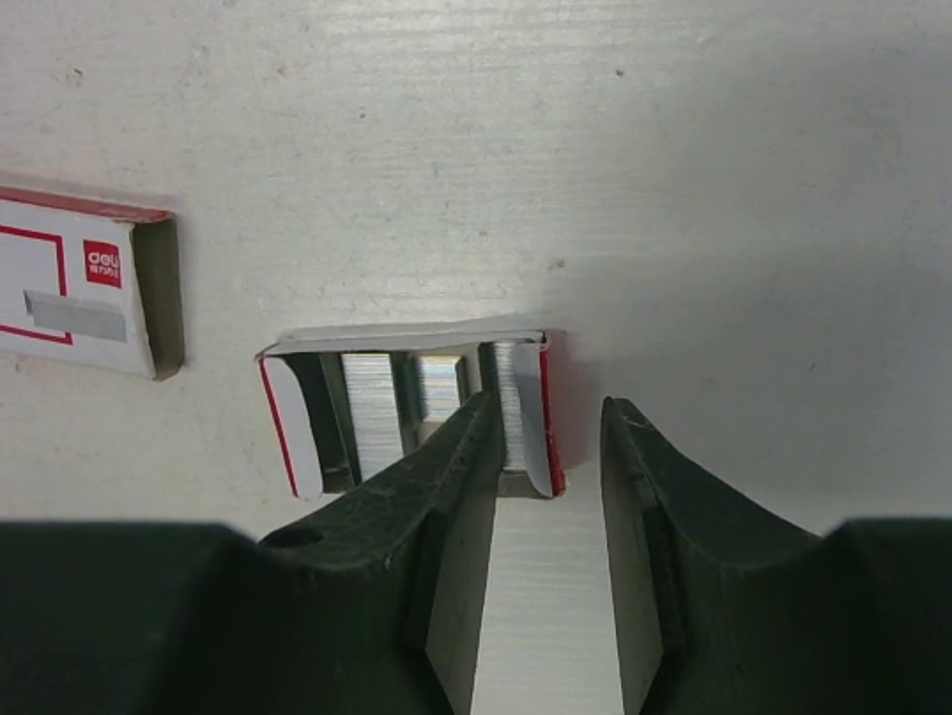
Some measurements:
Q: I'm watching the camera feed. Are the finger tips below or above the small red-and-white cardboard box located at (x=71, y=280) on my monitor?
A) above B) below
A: B
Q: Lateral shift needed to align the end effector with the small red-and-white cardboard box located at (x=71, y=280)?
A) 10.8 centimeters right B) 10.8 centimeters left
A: B
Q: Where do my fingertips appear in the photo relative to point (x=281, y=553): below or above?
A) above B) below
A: A
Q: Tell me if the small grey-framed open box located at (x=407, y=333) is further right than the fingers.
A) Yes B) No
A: B
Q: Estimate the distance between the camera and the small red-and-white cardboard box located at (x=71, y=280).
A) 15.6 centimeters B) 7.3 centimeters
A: A
